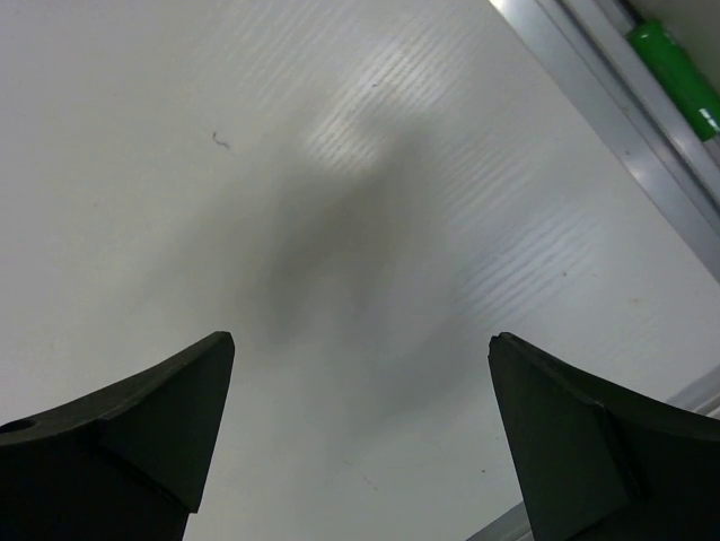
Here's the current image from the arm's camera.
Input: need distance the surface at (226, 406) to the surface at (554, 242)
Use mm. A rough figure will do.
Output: 194
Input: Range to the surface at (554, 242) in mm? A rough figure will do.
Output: 212
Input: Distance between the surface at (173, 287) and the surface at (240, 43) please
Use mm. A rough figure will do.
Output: 121
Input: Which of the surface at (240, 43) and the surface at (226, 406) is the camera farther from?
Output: surface at (226, 406)
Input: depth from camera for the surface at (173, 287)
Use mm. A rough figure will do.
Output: 228
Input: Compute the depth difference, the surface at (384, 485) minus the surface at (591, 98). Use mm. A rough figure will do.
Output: 52
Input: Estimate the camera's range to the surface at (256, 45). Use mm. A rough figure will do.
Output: 193
